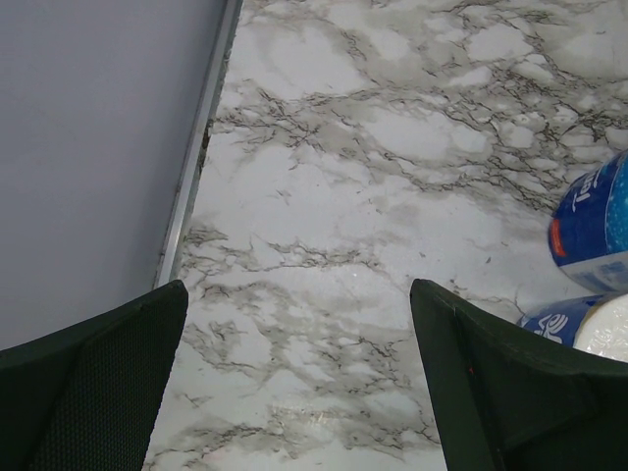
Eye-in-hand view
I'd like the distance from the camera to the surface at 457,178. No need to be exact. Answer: 344 mm
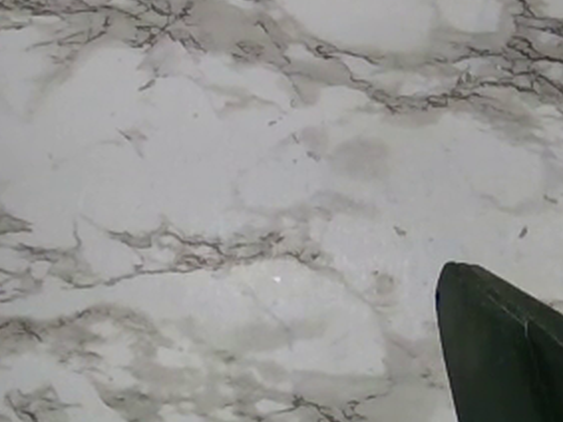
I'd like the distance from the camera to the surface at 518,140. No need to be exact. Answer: 368 mm
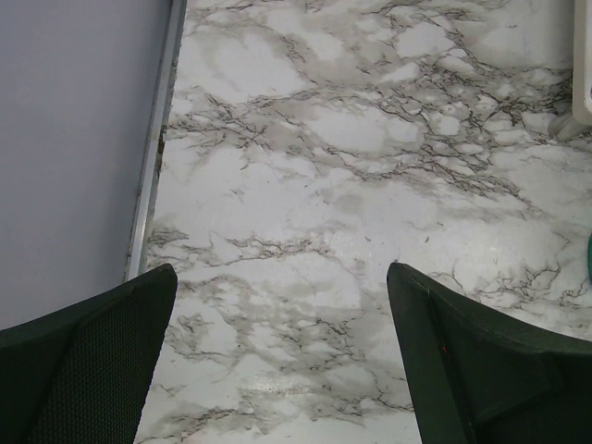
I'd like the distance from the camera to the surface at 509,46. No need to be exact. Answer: 367 mm
